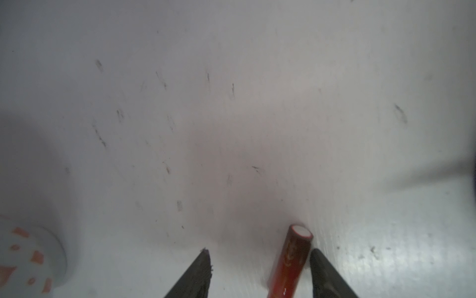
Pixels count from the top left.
* **in-plane offset from the gripper's centerline to the red battery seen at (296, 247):** Right 27 millimetres, up 7 millimetres.
* **distance camera to the red battery:** 88 millimetres.
